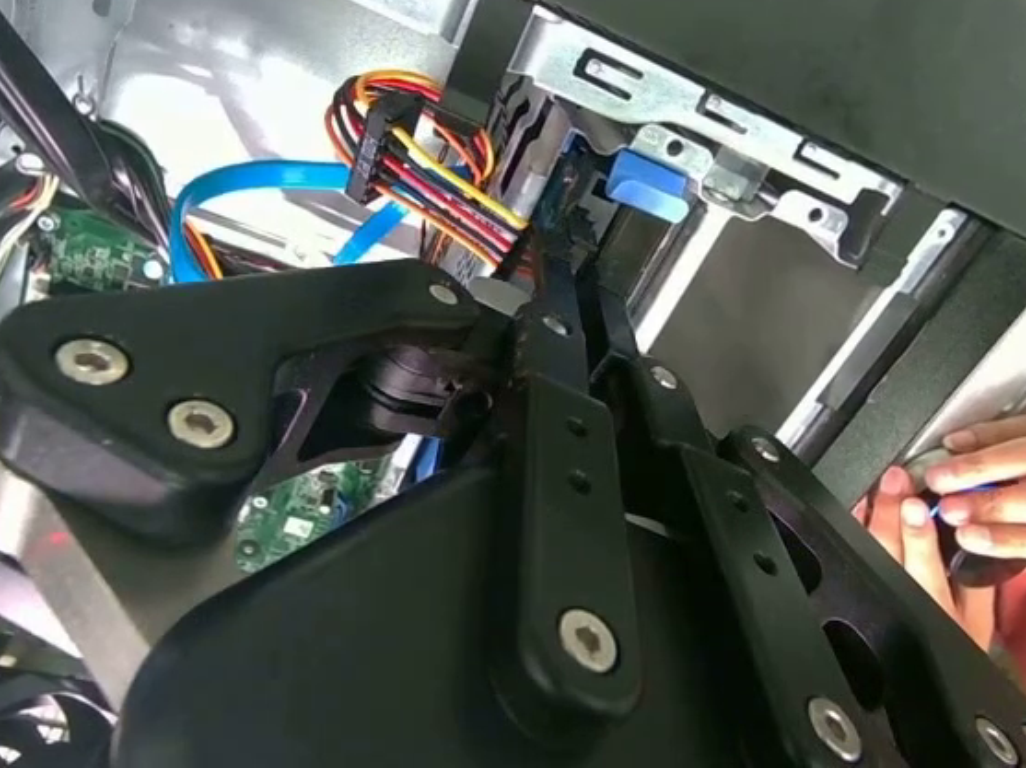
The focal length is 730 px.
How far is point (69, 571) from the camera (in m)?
0.07
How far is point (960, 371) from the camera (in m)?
0.16
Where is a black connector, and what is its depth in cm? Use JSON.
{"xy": [396, 109], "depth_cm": 15.2}
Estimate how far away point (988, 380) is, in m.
0.39
